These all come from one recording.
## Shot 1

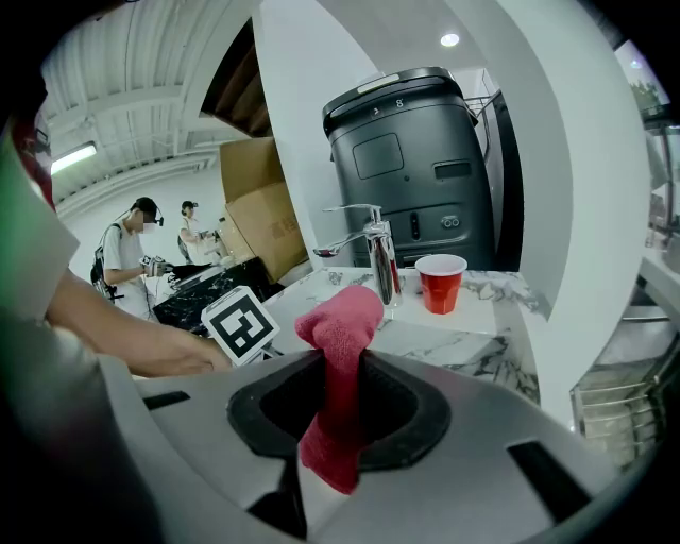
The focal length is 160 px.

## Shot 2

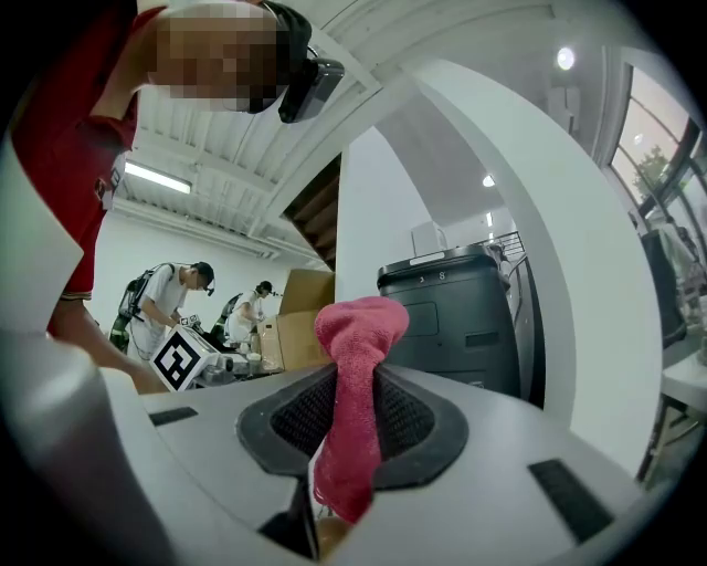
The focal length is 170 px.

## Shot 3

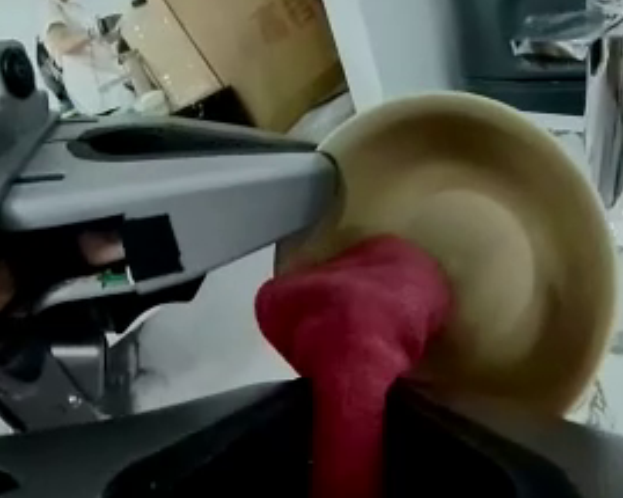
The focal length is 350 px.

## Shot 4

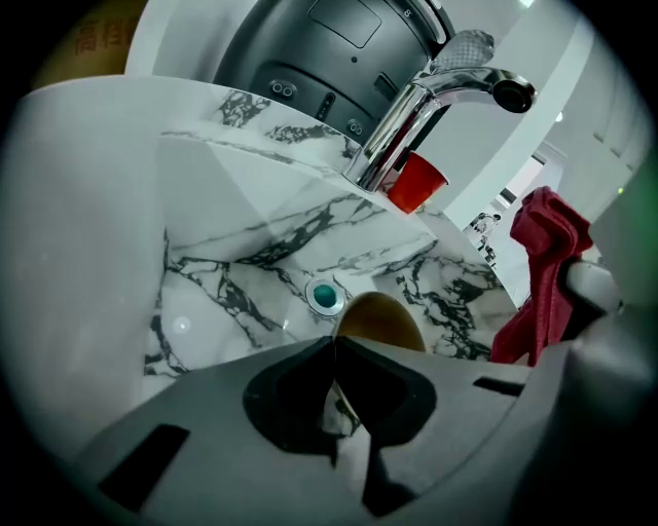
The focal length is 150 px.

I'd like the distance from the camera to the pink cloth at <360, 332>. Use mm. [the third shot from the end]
I'd estimate 103mm.
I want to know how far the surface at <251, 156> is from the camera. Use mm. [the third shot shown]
110mm, roughly.
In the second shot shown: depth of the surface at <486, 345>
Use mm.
The camera is 447mm from the surface at <486, 345>.
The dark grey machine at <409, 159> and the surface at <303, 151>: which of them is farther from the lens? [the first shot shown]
Probably the surface at <303, 151>.
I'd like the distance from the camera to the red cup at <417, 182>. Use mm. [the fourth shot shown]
Maybe 186mm.
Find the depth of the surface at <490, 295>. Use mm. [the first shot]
Roughly 207mm.
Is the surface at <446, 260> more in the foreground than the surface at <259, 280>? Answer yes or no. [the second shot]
Yes.
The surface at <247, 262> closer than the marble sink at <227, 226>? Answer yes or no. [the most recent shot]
No.
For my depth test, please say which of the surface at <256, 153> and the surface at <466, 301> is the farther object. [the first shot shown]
The surface at <256, 153>, I'd say.
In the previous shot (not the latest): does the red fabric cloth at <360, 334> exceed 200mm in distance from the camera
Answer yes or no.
No.
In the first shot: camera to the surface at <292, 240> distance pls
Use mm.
Somewhere near 875mm.
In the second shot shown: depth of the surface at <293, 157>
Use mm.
It's about 1542mm away.
